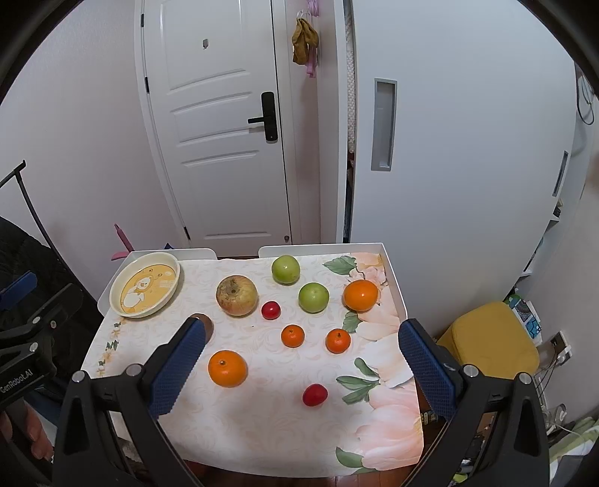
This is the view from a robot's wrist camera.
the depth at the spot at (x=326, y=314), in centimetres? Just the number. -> 38.9
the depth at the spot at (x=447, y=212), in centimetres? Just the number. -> 49.7
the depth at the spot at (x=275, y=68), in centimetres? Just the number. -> 84.7
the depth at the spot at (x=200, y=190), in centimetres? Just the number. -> 129.5
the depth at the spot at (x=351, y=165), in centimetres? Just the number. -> 44.5
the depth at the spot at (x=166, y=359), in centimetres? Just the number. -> 7.0
